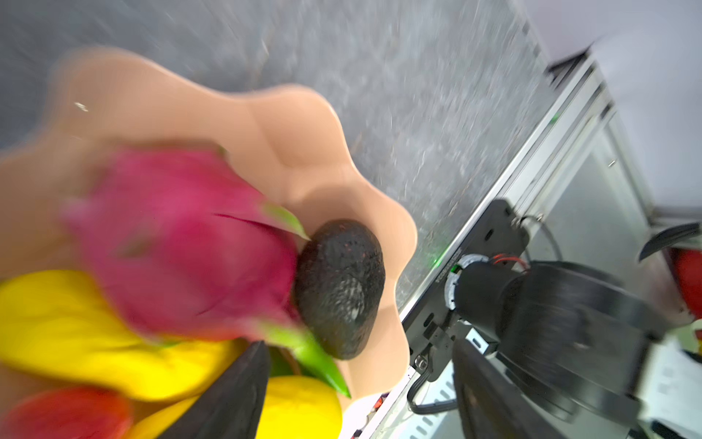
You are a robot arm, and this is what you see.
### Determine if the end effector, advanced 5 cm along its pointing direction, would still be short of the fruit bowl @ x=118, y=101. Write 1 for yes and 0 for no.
1

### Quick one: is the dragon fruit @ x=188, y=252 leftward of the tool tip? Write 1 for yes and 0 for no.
1

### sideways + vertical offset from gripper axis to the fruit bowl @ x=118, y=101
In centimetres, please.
11.2 cm to the left, 8.1 cm up.

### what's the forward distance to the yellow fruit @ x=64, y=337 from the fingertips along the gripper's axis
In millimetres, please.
17 mm.

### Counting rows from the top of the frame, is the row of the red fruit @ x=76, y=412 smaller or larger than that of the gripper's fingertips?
Larger.

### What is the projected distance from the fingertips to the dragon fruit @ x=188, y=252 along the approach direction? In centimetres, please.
2.2 cm.

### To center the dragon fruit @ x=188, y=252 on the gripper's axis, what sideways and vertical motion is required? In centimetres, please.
6.5 cm to the left, 3.1 cm up.

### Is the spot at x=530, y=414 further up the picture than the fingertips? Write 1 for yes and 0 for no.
0.

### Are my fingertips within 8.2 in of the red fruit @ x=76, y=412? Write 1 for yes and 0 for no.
1

